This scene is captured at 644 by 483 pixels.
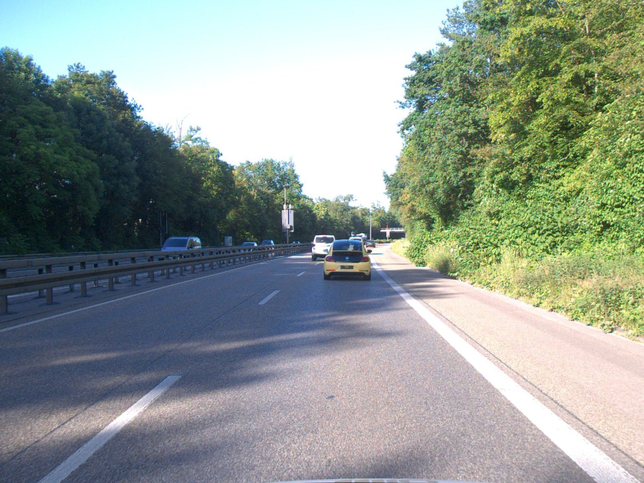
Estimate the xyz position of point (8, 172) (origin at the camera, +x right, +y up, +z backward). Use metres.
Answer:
(-19.62, 4.11, -41.63)

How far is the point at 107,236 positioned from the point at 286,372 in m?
55.8

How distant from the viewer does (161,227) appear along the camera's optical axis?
74.9 metres

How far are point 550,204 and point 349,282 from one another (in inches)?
379

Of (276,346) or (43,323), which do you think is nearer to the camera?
(276,346)

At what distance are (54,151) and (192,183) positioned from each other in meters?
31.6

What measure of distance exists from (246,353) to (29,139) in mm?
38584

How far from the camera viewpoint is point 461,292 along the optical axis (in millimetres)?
18524

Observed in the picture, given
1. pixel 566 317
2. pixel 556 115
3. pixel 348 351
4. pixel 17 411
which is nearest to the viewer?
pixel 17 411

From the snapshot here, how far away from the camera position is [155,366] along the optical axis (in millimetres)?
7806

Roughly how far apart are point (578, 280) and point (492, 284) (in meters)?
5.99

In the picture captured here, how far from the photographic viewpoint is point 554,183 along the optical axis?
86.1 feet

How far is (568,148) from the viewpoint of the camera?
25.9m

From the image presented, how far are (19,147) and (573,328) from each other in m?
39.9

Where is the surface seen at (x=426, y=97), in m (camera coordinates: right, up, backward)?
(7.24, 9.54, -44.78)

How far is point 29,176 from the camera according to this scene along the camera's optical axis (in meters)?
41.6

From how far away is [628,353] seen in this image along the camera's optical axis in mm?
8817

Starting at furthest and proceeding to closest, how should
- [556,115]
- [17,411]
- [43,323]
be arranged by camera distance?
[556,115]
[43,323]
[17,411]

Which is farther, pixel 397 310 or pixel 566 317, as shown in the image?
pixel 397 310

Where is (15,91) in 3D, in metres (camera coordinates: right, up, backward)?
(-21.24, 9.92, -46.11)

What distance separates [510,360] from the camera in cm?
843

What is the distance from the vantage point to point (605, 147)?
19470mm

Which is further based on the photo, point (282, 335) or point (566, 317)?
point (566, 317)
